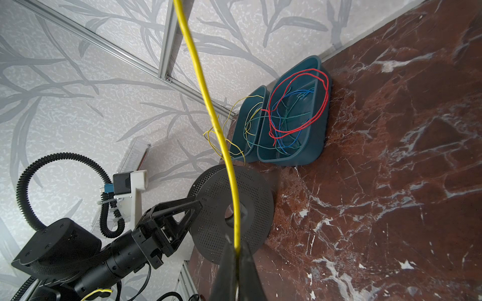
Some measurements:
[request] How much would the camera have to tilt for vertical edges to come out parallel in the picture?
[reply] About 26 degrees
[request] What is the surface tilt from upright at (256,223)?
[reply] About 5 degrees
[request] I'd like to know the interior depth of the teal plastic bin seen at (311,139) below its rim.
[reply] About 6.3 cm
